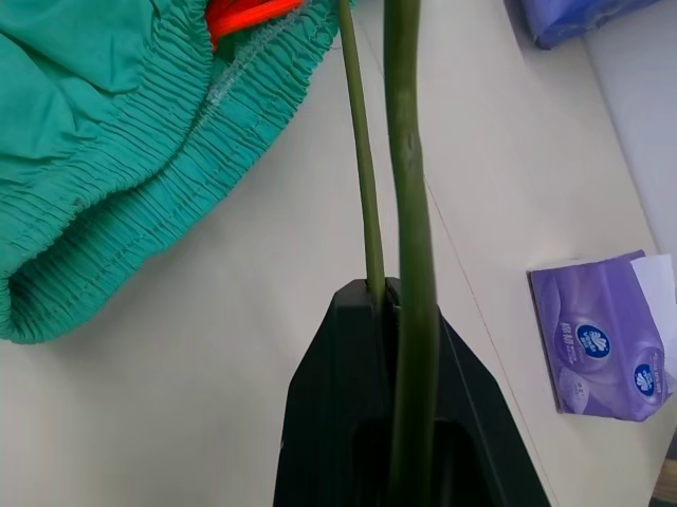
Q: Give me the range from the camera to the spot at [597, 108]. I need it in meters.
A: The estimated depth of the spot at [597, 108] from the camera is 0.528 metres.
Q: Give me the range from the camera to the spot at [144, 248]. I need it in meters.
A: The estimated depth of the spot at [144, 248] from the camera is 0.129 metres.
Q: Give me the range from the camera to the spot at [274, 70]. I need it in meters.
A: The estimated depth of the spot at [274, 70] from the camera is 0.132 metres.
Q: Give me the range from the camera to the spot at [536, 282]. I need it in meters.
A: The estimated depth of the spot at [536, 282] from the camera is 0.344 metres.
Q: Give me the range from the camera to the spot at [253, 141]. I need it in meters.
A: The estimated depth of the spot at [253, 141] from the camera is 0.139 metres.
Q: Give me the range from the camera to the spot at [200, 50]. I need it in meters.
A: The estimated depth of the spot at [200, 50] from the camera is 0.131 metres.
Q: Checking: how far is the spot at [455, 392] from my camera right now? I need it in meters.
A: Measured from the camera, the spot at [455, 392] is 0.063 metres away.
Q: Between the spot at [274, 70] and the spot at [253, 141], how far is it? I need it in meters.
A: The straight-line distance between the spot at [253, 141] and the spot at [274, 70] is 0.023 metres.
